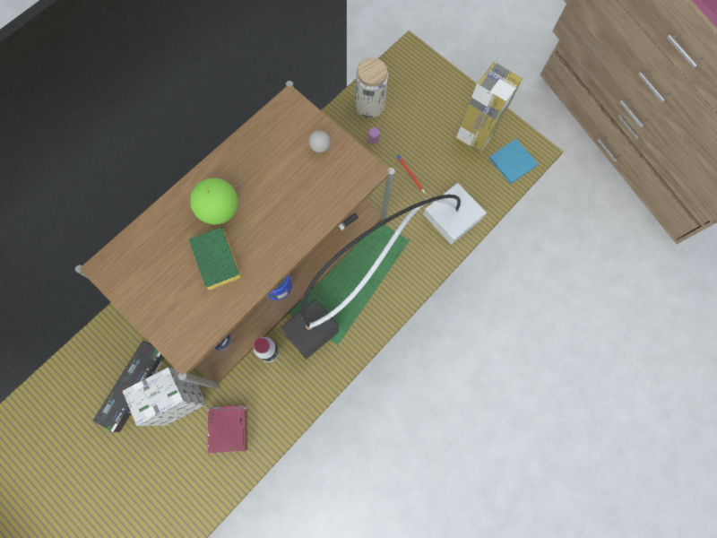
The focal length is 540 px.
| measured depth of the ball @ (x=319, y=141) | 0.989 m |
| line length the tile @ (x=513, y=160) to the bottle @ (x=266, y=349) | 0.724 m |
| closest to lens, the tile @ (x=513, y=160) or pixel (x=300, y=182) | Pixel (x=300, y=182) |
| the bottle @ (x=266, y=349) camera depth | 1.062 m |
| pixel (x=455, y=253) depth (from camera) | 1.236 m |
| depth of the sponge @ (x=214, y=258) | 0.939 m |
| d(pixel (x=152, y=353), the ball @ (x=319, y=141)) | 0.557 m |
